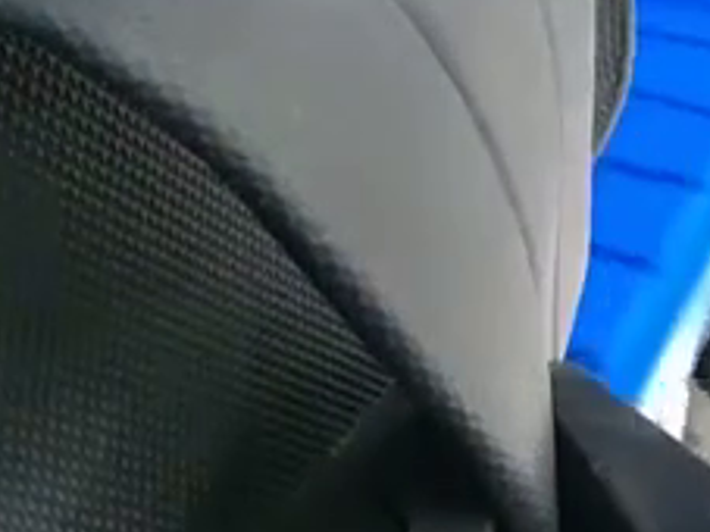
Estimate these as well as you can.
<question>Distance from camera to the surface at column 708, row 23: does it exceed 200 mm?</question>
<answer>Yes</answer>
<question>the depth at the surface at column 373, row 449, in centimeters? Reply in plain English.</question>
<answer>Looking through the camera, the surface at column 373, row 449 is about 8.3 cm away.</answer>
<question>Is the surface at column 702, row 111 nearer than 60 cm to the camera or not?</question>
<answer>Yes</answer>
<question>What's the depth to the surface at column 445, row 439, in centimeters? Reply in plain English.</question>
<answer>The z-distance from the camera to the surface at column 445, row 439 is 7.6 cm.</answer>
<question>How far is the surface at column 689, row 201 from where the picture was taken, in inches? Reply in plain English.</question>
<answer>The z-distance from the camera to the surface at column 689, row 201 is 8.8 in.</answer>
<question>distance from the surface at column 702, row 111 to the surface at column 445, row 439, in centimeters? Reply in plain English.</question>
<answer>The vector from the surface at column 702, row 111 to the surface at column 445, row 439 has a length of 19.7 cm.</answer>
